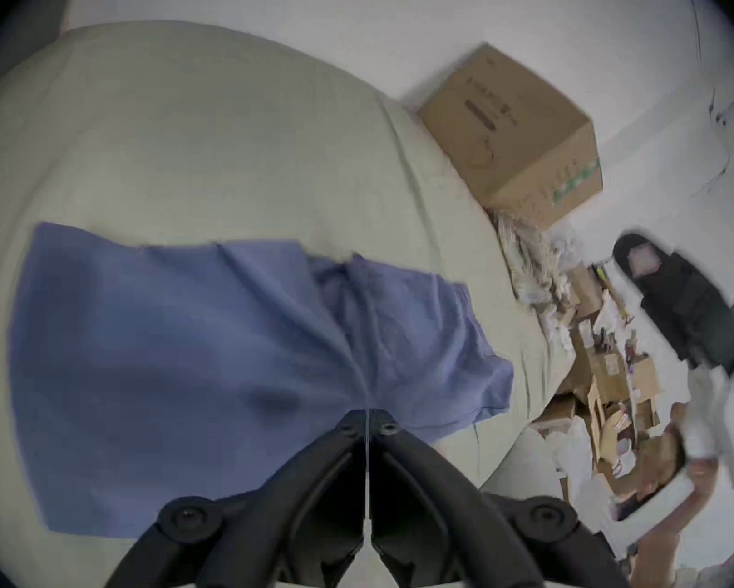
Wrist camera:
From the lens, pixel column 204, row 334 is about 13.7 centimetres away.
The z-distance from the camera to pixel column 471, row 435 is 24.7 centimetres.
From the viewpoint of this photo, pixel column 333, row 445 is 7.8 centimetres away.
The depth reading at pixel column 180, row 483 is 9.0 centimetres.
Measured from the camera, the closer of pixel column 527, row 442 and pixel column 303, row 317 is pixel column 303, row 317.
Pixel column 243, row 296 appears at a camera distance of 16.5 centimetres.
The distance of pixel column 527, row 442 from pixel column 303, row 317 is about 38.4 centimetres.
